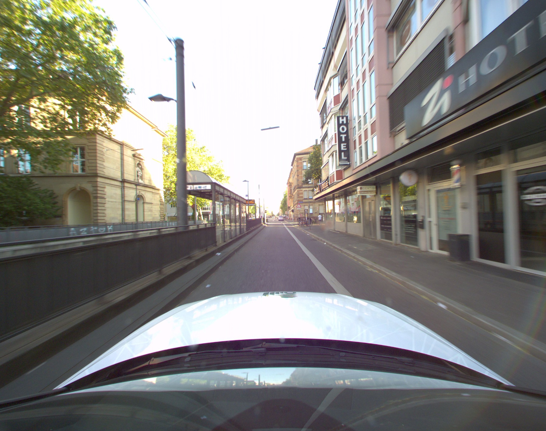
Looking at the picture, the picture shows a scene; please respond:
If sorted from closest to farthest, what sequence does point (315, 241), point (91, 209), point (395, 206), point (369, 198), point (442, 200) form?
point (442, 200) < point (395, 206) < point (369, 198) < point (315, 241) < point (91, 209)

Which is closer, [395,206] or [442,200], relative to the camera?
[442,200]

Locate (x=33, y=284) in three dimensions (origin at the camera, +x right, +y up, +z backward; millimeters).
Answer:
(-2438, -690, -2044)

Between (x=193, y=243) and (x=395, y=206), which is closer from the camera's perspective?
(x=193, y=243)

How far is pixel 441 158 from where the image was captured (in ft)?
20.5

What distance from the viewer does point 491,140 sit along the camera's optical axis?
468 centimetres

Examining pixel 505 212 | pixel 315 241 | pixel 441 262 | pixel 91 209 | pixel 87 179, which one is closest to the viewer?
pixel 505 212

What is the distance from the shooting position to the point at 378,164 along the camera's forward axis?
8.19 m

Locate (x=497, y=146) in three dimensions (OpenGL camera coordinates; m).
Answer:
(5.27, 1.61, -4.88)

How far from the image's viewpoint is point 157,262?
4235 mm

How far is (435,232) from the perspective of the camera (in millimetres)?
6878

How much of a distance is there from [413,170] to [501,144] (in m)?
2.92

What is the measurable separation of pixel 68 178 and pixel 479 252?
32.2 meters

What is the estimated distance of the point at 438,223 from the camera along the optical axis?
6.84 metres

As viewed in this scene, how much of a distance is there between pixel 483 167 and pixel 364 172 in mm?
4431

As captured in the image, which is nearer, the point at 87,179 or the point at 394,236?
the point at 394,236

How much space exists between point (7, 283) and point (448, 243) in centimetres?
837

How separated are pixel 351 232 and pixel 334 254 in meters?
7.22

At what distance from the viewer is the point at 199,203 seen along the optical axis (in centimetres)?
4441

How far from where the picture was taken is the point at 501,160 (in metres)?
4.75

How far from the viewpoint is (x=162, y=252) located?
4433 millimetres

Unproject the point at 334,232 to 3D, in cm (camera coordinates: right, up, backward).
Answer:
(462, -146, -1647)

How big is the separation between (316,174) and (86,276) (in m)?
34.2
